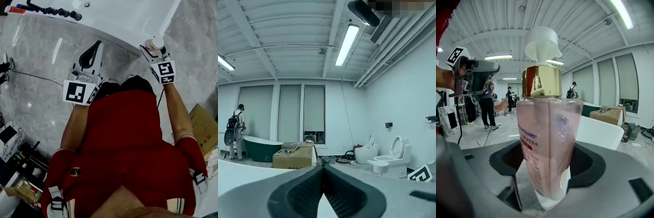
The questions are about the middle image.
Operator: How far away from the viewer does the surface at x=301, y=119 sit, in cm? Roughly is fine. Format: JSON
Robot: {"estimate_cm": 326}
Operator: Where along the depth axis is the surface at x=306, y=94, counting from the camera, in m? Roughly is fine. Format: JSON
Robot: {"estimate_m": 3.56}
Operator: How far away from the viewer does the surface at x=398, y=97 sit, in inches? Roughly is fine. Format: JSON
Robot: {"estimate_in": 86}
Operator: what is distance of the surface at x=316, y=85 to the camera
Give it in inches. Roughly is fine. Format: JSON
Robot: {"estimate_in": 144}
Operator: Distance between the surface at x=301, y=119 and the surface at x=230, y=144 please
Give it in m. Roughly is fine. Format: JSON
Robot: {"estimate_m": 2.36}
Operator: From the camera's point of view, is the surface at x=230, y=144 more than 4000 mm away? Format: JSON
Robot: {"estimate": false}
